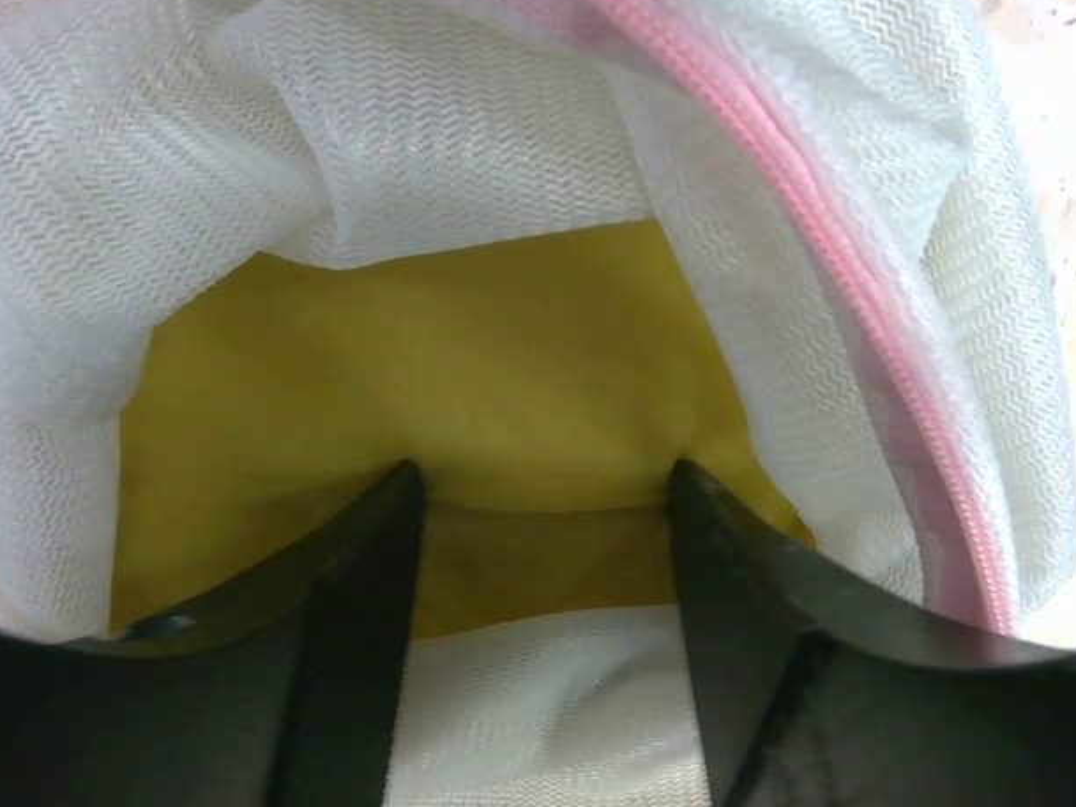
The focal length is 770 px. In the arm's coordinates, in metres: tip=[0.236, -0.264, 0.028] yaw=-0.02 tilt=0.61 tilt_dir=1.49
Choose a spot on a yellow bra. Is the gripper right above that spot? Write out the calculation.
Yellow bra: pixel (511, 361)
Going straight down, the gripper lands at: (547, 482)
Offset right in the image ≈ -0.007 m
Offset up in the image ≈ 0.027 m
Image right, in the arm's axes = (cos(yaw), sin(yaw)) = (cos(-0.02), sin(-0.02)) = (1.000, -0.020)
Image up, in the arm's axes = (-sin(yaw), cos(yaw)) = (0.020, 1.000)
Move = offset right × image right + offset up × image up = -0.007 × (1.000, -0.020) + 0.027 × (0.020, 1.000) = (-0.006, 0.027) m
Target = tip + move = (0.236, -0.264) + (-0.006, 0.027) = (0.230, -0.237) m
Length of the move = √((-0.006)² + 0.027²) = 0.028 m
Lined up (within 0.02 m)? 0.028 ≥ 0.02, so no
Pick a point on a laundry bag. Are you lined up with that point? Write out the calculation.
Laundry bag: pixel (262, 225)
Going straight down, the gripper lands at: (547, 482)
Offset right in the image ≈ -0.039 m
Offset up in the image ≈ 0.051 m
Image right, in the arm's axes = (cos(yaw), sin(yaw)) = (cos(-0.02), sin(-0.02)) = (1.000, -0.020)
Image up, in the arm's axes = (-sin(yaw), cos(yaw)) = (0.020, 1.000)
Move = offset right × image right + offset up × image up = -0.039 × (1.000, -0.020) + 0.051 × (0.020, 1.000) = (-0.038, 0.052) m
Target = tip + move = (0.236, -0.264) + (-0.038, 0.052) = (0.198, -0.212) m
Length of the move = √((-0.038)² + 0.052²) = 0.064 m
Lined up (within 0.02 m)? 0.064 ≥ 0.02, so no
